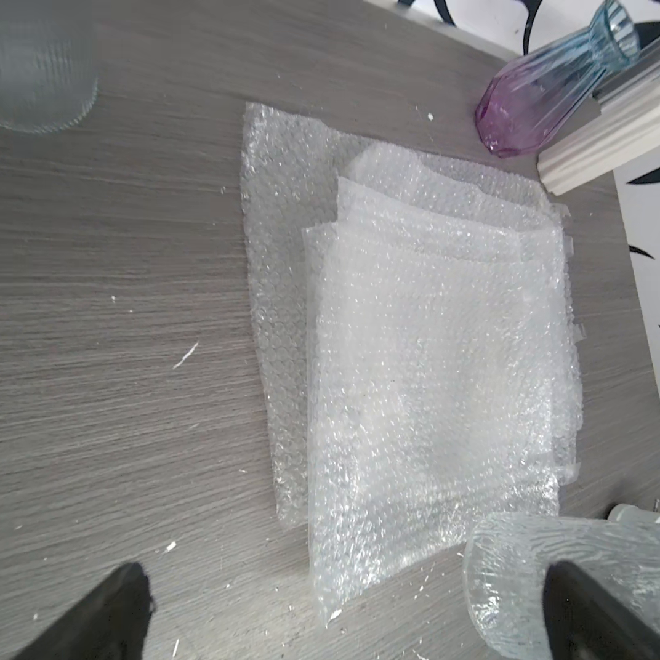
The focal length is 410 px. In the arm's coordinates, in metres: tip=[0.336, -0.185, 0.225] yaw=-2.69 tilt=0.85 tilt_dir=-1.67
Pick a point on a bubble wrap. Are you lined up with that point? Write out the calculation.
Bubble wrap: pixel (428, 358)
Where the gripper would land if it went straight down: (176, 503)
Error right in the image ≈ 0.213 m
Error up in the image ≈ 0.112 m
Image right, in the arm's axes = (cos(yaw), sin(yaw)) = (cos(-2.69), sin(-2.69)) = (-0.900, -0.436)
Image up, in the arm's axes = (-sin(yaw), cos(yaw)) = (0.436, -0.900)
Move = error right × image right + error up × image up = 0.213 × (-0.900, -0.436) + 0.112 × (0.436, -0.900) = (-0.143, -0.194) m
New position = tip + move = (0.336, -0.185) + (-0.143, -0.194) = (0.193, -0.379) m
Distance to move = √((-0.143)² + (-0.194)²) = 0.241 m
Lined up (within 0.02 m)? 0.241 ≥ 0.02, so no
